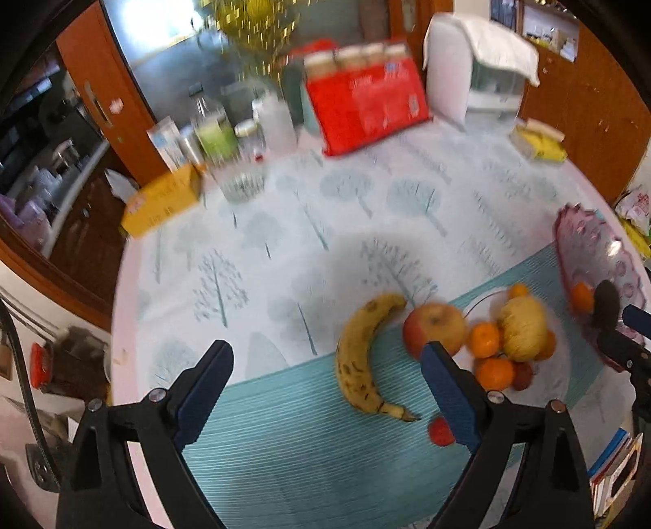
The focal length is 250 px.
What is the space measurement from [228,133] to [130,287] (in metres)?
0.354

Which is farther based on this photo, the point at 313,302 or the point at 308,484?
the point at 313,302

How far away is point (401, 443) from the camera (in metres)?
0.207

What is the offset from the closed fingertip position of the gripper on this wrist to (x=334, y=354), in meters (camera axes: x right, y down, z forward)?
(0.012, 0.052, 0.135)

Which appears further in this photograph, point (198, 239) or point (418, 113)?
point (418, 113)

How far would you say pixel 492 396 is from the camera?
66 millimetres

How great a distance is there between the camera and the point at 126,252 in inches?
16.24

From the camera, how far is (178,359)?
0.931 feet

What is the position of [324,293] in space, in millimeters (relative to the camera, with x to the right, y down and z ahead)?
(1, 22, 304)

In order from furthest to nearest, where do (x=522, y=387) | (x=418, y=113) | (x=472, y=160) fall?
(x=418, y=113), (x=472, y=160), (x=522, y=387)

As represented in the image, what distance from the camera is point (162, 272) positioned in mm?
363

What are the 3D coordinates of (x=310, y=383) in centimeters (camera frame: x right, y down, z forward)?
(-1.4, 11.6, 25.3)

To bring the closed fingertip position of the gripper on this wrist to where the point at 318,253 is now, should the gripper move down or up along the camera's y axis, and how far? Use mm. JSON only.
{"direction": "up", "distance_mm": 65}

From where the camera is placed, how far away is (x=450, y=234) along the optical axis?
32.0 centimetres

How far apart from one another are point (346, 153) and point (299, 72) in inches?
7.25

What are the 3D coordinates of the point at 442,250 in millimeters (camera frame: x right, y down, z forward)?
(160, -34, 310)

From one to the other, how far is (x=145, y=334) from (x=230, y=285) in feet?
0.558

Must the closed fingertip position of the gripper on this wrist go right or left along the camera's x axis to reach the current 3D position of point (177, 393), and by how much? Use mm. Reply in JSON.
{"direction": "left", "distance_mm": 52}

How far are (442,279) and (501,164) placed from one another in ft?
1.101

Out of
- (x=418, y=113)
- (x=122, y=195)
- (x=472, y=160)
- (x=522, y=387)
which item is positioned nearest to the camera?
(x=522, y=387)

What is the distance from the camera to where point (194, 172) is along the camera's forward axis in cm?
44.4

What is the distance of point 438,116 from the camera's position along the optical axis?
49.5 cm

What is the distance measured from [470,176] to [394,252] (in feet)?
0.779

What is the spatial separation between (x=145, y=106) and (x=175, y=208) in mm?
271

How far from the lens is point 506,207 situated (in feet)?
1.089

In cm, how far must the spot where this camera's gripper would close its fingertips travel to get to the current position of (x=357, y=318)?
12.8

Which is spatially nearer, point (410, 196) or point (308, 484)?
point (308, 484)
